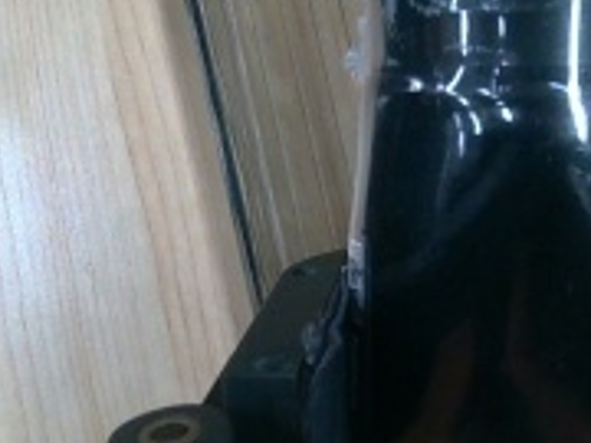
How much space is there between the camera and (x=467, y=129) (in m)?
0.075

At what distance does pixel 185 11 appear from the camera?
260 millimetres

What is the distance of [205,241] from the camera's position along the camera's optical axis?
247mm

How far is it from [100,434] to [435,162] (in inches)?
7.73

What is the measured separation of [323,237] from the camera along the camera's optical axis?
24.3cm

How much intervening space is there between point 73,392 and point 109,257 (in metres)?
0.044

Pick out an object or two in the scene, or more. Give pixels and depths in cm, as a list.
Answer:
- glossy dark pack (530, 201): 7.2 cm

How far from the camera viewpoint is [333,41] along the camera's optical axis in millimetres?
253

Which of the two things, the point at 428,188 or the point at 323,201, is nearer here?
the point at 428,188

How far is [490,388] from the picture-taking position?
74 millimetres

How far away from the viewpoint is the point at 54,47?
0.863 feet

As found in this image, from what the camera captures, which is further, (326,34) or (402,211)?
(326,34)

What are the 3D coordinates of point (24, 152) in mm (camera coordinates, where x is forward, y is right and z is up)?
(258, -86, 22)

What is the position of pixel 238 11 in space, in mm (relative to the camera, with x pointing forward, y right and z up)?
(258, -18, 71)

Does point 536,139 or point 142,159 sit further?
point 142,159

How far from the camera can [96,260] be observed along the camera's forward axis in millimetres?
250

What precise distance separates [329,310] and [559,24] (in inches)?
1.59

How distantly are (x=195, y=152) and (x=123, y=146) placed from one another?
0.077ft
